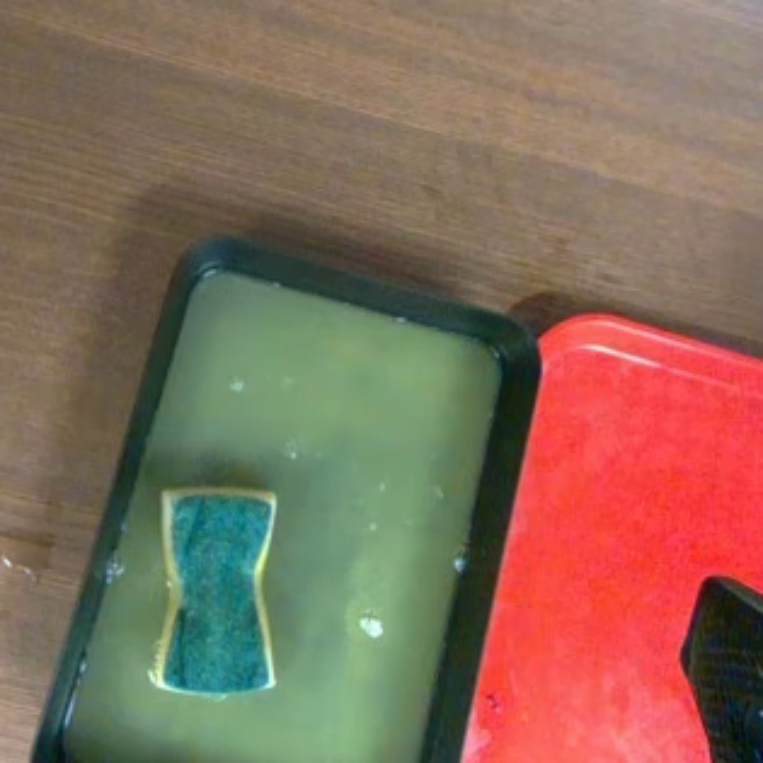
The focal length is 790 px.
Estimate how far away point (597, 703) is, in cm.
40.4
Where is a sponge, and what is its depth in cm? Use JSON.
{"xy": [216, 519], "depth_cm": 37.0}
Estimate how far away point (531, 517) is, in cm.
41.6
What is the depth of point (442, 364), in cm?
42.3
